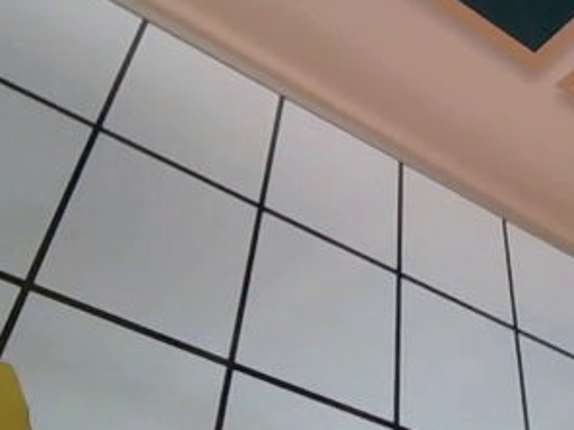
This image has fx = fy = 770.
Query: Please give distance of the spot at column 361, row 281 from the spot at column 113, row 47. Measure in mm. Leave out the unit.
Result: 200
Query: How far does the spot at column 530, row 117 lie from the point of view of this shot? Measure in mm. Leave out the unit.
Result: 547
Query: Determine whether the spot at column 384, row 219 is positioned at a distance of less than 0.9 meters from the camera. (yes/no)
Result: Yes
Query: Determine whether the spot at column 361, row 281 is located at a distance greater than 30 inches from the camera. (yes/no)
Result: No
